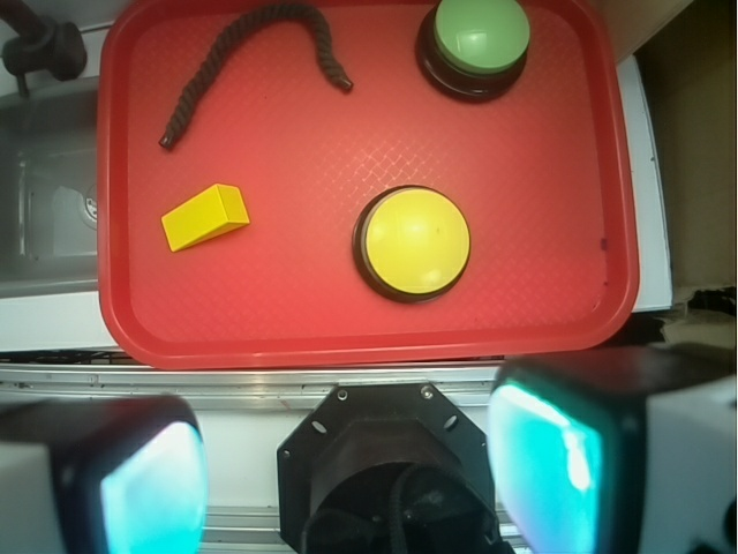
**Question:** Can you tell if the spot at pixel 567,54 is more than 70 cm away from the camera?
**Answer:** no

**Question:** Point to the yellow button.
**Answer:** 413,242

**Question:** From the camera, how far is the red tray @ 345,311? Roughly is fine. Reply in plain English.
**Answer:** Close to 30 cm.

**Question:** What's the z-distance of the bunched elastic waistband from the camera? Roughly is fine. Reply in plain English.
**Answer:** This photo doesn't show any bunched elastic waistband.

